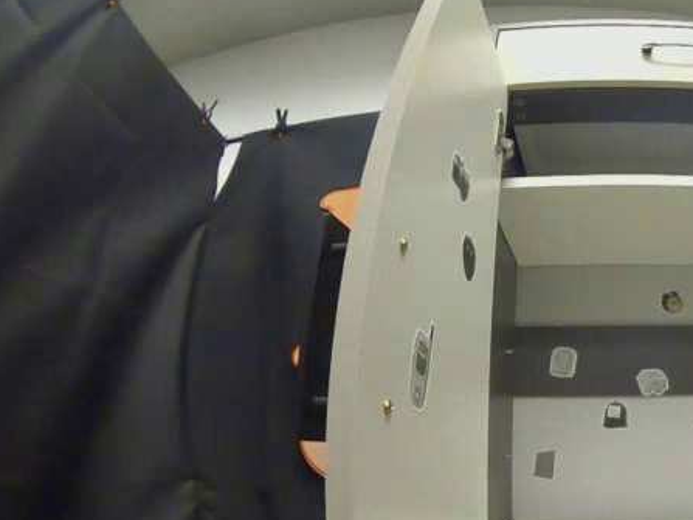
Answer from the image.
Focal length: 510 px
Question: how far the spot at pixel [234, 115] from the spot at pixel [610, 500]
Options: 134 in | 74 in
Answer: 74 in

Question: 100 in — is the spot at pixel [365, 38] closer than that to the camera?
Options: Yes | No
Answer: Yes

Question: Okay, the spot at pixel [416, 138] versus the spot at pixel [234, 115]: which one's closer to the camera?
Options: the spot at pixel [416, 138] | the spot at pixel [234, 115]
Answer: the spot at pixel [416, 138]

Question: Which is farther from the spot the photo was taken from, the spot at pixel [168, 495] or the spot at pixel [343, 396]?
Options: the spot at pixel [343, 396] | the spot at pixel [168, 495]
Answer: the spot at pixel [168, 495]

